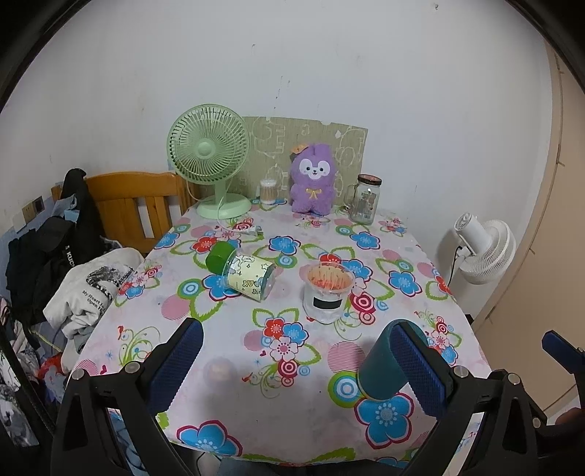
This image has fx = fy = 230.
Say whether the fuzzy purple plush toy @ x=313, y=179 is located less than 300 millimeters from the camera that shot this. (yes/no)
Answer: No
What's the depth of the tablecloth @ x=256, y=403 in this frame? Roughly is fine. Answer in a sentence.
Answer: In this image, the depth of the tablecloth @ x=256, y=403 is roughly 230 millimeters.
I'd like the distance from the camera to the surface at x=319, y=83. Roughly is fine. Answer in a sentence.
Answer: In camera coordinates, the surface at x=319, y=83 has a depth of 540 millimeters.
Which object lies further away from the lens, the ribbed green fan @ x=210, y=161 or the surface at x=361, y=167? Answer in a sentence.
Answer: As for the ribbed green fan @ x=210, y=161 and the surface at x=361, y=167, the farther away is the surface at x=361, y=167.
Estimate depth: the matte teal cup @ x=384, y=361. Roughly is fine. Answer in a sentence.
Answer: The estimated depth of the matte teal cup @ x=384, y=361 from the camera is 203 millimeters.
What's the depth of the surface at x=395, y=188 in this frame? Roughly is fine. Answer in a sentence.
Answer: In camera coordinates, the surface at x=395, y=188 has a depth of 732 millimeters.
